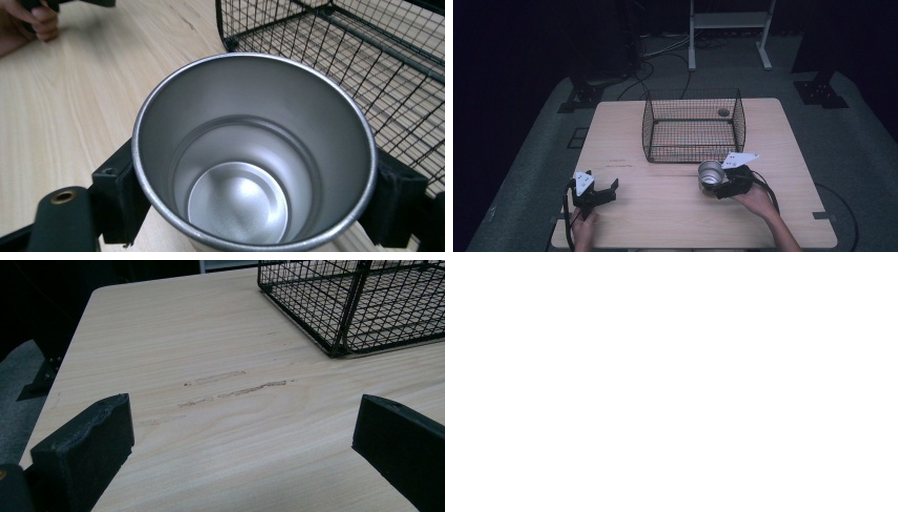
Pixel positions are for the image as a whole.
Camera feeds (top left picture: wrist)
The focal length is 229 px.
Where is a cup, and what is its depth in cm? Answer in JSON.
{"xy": [246, 173], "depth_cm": 12.3}
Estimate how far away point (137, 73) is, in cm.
27.9
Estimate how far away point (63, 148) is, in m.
0.215
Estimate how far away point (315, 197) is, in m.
0.092
